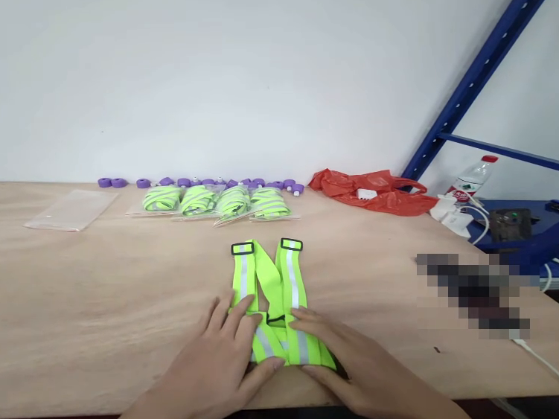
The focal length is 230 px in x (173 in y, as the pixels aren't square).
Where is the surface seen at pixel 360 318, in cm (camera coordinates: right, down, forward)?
(11.6, 21.4, 39.4)

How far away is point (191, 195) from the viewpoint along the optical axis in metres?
0.574

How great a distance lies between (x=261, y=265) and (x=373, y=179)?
0.555 m

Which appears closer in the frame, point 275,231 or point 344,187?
point 275,231

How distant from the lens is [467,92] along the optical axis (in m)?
0.618

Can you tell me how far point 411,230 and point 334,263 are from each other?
10.80 inches

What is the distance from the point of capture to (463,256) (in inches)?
22.75

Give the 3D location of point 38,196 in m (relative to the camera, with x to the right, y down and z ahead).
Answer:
(-0.644, -0.042, 0.522)

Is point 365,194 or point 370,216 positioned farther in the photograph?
point 365,194

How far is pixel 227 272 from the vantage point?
41.4 centimetres

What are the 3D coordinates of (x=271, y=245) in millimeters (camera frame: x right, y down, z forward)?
(-19, 96, 488)

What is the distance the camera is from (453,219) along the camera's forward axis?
678mm

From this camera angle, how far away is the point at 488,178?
80.8 centimetres

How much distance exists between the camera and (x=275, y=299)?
1.242 feet

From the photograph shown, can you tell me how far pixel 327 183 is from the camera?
70.9cm

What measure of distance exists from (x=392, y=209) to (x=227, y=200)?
0.459 metres

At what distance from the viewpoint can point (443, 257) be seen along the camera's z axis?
0.499 meters

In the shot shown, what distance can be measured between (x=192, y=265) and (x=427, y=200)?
0.682 metres

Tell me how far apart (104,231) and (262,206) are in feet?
1.197

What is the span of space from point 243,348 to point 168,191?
470 millimetres
